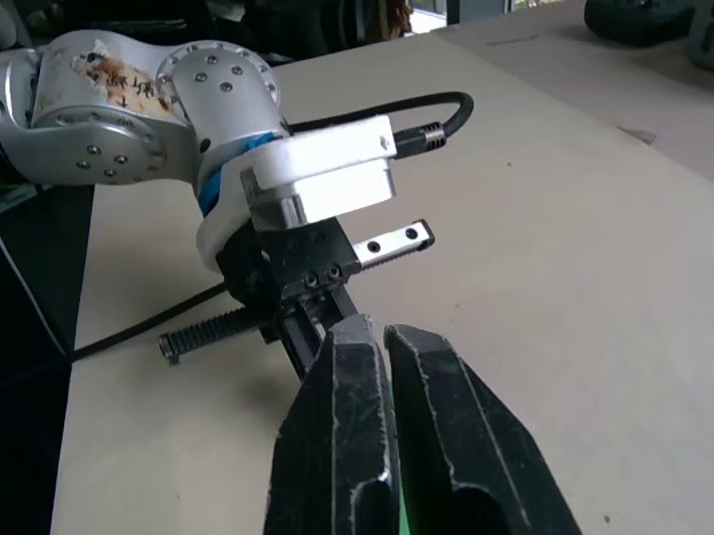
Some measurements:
- Give me the depth of the spot at column 134, row 107.
- 23 centimetres
- Along the viewing direction, how far away is the spot at column 422, row 298?
- 28 centimetres
- How much farther from the camera is the spot at column 645, row 219 than the spot at column 605, row 446?
- 9 centimetres
- Say the depth of the spot at column 326, row 355.
- 8 centimetres
- Which of the spot at column 537, row 387 and the spot at column 577, row 96 is the camera farther from?
- The spot at column 577, row 96
